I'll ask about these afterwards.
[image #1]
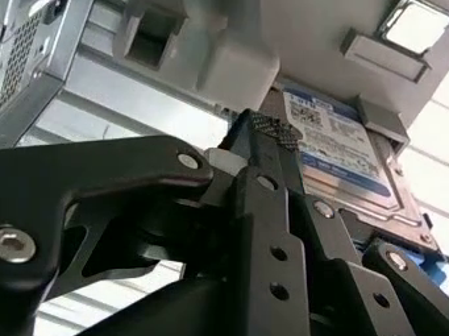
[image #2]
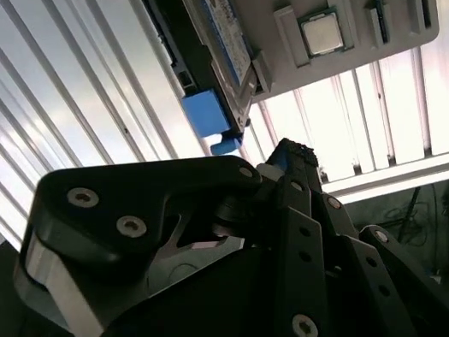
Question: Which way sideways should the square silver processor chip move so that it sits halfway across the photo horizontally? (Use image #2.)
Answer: left

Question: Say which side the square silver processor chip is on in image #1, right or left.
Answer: right

